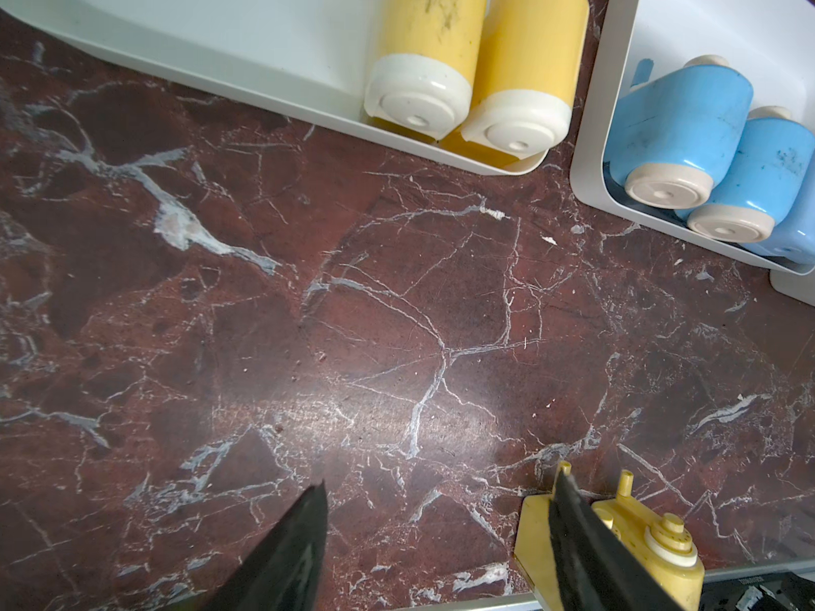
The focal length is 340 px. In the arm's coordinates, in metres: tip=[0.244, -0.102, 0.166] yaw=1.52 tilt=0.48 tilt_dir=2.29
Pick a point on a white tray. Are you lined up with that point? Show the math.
White tray: at (273, 54)
Spot straight below the gripper: (359, 352)
Error right in the image ≈ -0.043 m
Error up in the image ≈ 0.169 m
Image right, in the arm's axes = (cos(yaw), sin(yaw)) = (cos(1.52), sin(1.52)) = (0.051, 0.999)
Image up, in the arm's axes = (-sin(yaw), cos(yaw)) = (-0.999, 0.051)
Move = error right × image right + error up × image up = -0.043 × (0.051, 0.999) + 0.169 × (-0.999, 0.051) = (-0.171, -0.034) m
New position = tip + move = (0.244, -0.102) + (-0.171, -0.034) = (0.073, -0.136) m
Distance to move = √((-0.171)² + (-0.034)²) = 0.174 m
Lined up (within 0.02 m)? 0.174 ≥ 0.02, so no
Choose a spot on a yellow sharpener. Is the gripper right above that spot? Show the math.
Yellow sharpener: at (657, 539)
Spot straight below the gripper: (359, 352)
Error right in the image ≈ 0.195 m
Error up in the image ≈ -0.128 m
Image right, in the arm's axes = (cos(yaw), sin(yaw)) = (cos(1.52), sin(1.52)) = (0.051, 0.999)
Image up, in the arm's axes = (-sin(yaw), cos(yaw)) = (-0.999, 0.051)
Move = error right × image right + error up × image up = 0.195 × (0.051, 0.999) + (-0.128) × (-0.999, 0.051) = (0.138, 0.188) m
New position = tip + move = (0.244, -0.102) + (0.138, 0.188) = (0.382, 0.086) m
Distance to move = √(0.138² + 0.188²) = 0.233 m
Lined up (within 0.02 m)? 0.233 ≥ 0.02, so no
